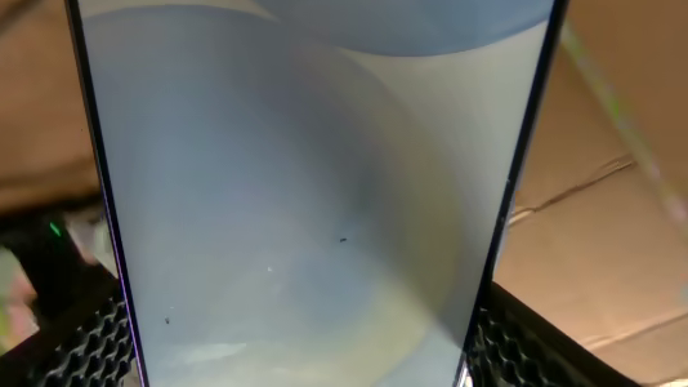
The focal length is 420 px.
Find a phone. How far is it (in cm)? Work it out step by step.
Location: (316, 56)
Edge pixels: (97, 154), (523, 154)
Apparent size = 523 - 97 = 426 px
Physical size ≈ 7.6 cm
Depth = focal length · physical size / apparent size = 420 · 7.6 / 426 = 7.5 cm
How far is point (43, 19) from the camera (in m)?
0.219
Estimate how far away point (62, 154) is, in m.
0.402
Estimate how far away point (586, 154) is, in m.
0.834
